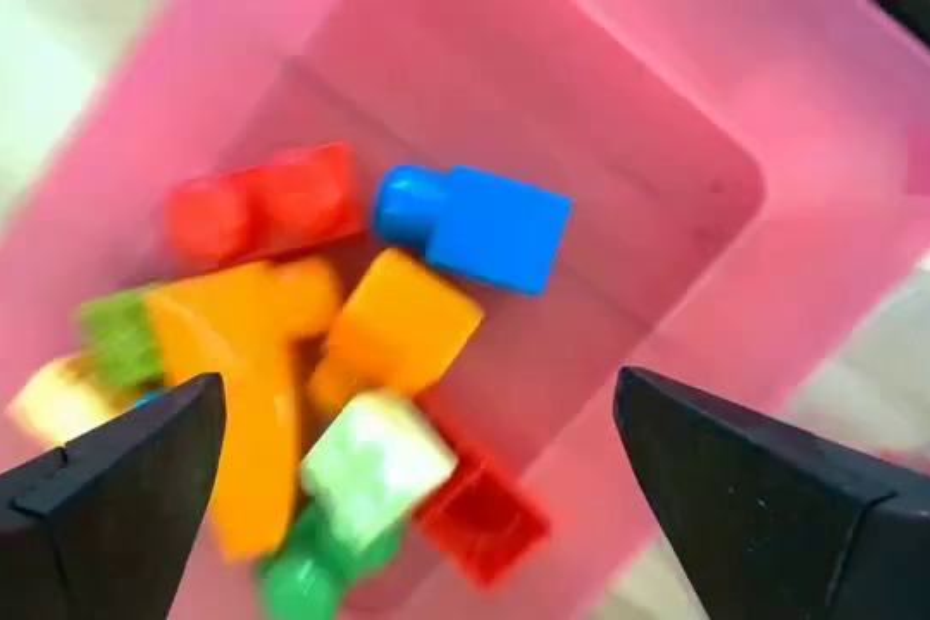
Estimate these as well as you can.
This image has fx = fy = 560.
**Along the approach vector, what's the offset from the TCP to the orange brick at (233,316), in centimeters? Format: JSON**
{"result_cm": 7.1}

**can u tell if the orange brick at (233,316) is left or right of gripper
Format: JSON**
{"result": "left"}

